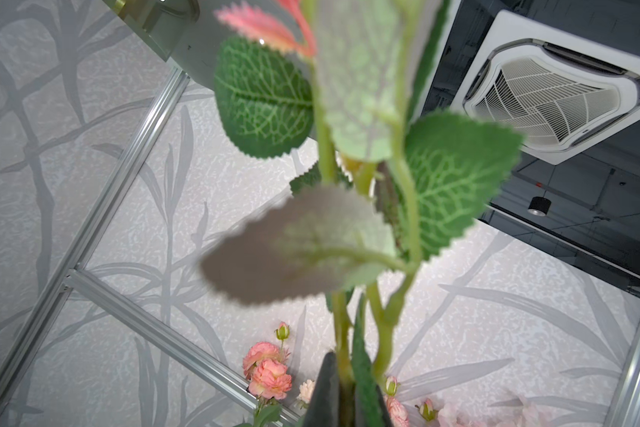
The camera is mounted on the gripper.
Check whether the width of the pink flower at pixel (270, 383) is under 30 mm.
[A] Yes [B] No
[B] No
